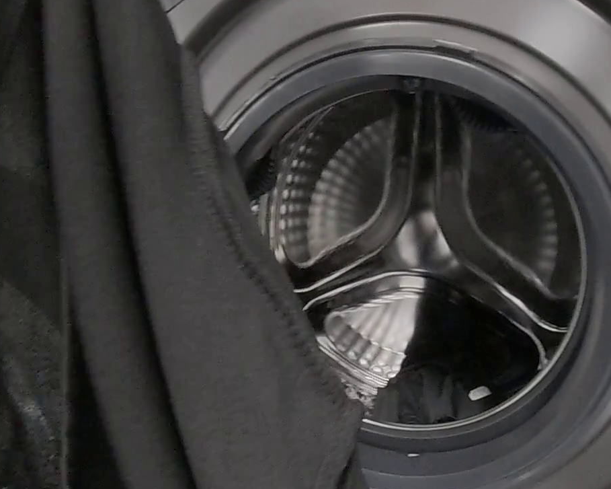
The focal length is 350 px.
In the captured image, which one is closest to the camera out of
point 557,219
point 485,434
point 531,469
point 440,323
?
point 531,469

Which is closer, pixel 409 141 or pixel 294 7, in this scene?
pixel 294 7

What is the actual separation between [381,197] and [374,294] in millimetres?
147

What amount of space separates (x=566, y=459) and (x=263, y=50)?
339 mm

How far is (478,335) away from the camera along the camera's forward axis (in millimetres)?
473

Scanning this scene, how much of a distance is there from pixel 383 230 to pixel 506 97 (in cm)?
33.1

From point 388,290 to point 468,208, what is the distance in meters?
0.16

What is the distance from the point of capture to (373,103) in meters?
0.51

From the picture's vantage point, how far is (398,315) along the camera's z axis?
53.3 cm

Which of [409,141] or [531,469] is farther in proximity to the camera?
[409,141]

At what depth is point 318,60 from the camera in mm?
214

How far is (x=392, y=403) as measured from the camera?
0.41 metres

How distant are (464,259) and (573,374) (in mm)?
275

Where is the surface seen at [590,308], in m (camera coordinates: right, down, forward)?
(0.174, 0.029, 0.179)

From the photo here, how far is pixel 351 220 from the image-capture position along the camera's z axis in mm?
531

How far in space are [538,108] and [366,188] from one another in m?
0.35

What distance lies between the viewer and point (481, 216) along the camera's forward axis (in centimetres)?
44.5

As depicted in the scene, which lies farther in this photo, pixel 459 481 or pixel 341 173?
pixel 341 173

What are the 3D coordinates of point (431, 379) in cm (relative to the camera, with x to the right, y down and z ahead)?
(17.1, 17.2, 42.7)

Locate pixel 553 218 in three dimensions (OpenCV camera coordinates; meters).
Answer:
(0.322, -0.047, 0.415)

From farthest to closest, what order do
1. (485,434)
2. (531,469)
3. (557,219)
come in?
1. (557,219)
2. (485,434)
3. (531,469)

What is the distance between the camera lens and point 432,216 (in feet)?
1.53

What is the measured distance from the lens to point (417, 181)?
1.541 feet
